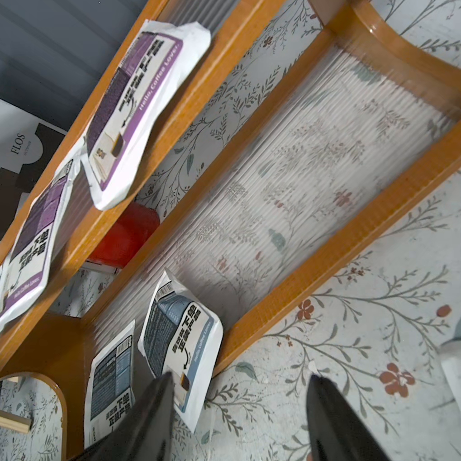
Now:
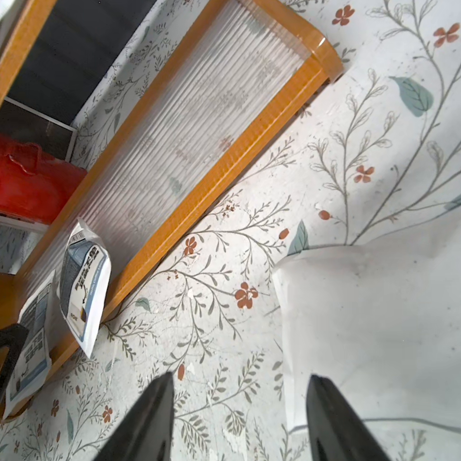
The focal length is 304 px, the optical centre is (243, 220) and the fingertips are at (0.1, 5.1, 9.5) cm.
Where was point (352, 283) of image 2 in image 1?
out of view
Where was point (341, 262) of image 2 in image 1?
out of view
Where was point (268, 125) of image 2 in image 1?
[422, 187]
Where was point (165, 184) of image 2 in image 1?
[263, 237]
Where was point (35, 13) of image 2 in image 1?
[211, 81]
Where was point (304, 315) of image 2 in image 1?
out of view
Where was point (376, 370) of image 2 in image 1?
out of view
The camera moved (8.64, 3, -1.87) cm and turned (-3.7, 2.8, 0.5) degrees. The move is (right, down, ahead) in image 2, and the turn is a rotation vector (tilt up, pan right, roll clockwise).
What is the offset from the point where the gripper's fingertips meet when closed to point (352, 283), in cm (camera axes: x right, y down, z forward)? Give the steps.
Same point in image 1: out of view, so can't triangulate
Estimated depth ≈ 16.8 cm
Right of the camera ≈ 6.0 cm
Down from the camera ≈ 3.3 cm
Offset = (right, down, depth) - fingertips = (6.0, 3.3, 16.8) - (0.1, 5.1, 9.5) = (5.9, -1.8, 7.3) cm
If I closed now, would that point be between the fingertips? no
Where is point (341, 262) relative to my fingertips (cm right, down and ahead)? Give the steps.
Same point in image 1: out of view, so can't triangulate
Estimated depth ≈ 17.5 cm
Right of the camera = (x - centre x) · depth / focal length = (341 - 243) · 17.5 / 304 = 5.6 cm
Down from the camera = (y - centre y) · depth / focal length = (262 - 220) · 17.5 / 304 = 2.4 cm
Offset = (right, down, depth) - fingertips = (5.6, 2.4, 17.5) - (0.1, 5.1, 9.5) = (5.5, -2.7, 8.0) cm
If I closed now, would that point be between the fingertips? no
